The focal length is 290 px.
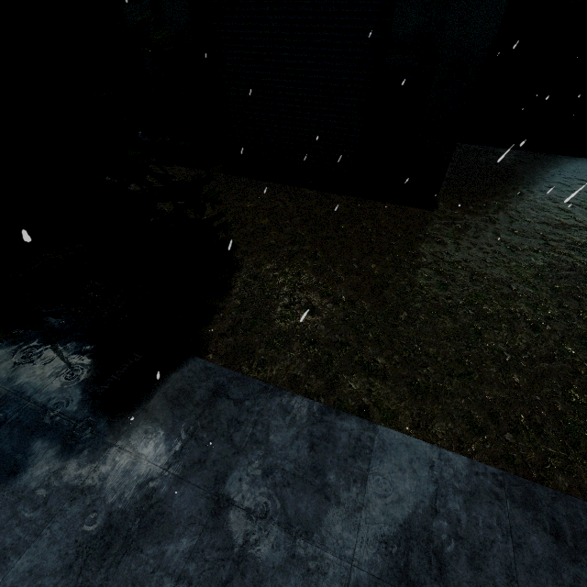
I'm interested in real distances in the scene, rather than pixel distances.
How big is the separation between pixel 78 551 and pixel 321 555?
1.99m

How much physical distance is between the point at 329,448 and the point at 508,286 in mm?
4667

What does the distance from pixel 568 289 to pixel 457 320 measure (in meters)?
2.59

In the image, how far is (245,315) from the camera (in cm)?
468

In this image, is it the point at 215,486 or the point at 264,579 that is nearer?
the point at 264,579

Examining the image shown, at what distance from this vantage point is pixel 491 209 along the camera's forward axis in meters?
7.99

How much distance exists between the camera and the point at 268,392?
353 centimetres

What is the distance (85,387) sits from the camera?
3.50 m

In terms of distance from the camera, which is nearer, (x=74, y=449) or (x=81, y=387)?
(x=74, y=449)

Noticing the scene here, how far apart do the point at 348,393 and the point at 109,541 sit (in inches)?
106

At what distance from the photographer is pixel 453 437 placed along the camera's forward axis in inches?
131

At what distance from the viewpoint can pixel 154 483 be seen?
9.10 feet

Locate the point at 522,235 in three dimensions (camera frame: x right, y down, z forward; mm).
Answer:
(5415, -1378, 6945)

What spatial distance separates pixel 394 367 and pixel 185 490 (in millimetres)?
2837

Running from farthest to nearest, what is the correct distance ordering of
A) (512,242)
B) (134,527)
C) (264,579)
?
(512,242), (134,527), (264,579)

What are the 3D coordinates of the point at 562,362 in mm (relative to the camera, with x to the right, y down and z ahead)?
(3812, 981, 4156)

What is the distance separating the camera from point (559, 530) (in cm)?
259

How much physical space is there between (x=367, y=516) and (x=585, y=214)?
9.88 metres

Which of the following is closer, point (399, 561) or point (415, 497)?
point (399, 561)

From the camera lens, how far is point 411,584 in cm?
230

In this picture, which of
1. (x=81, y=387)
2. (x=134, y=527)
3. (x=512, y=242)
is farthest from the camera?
(x=512, y=242)

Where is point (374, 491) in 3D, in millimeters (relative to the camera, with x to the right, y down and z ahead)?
(769, 1872, 2779)

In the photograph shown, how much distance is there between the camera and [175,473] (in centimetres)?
284
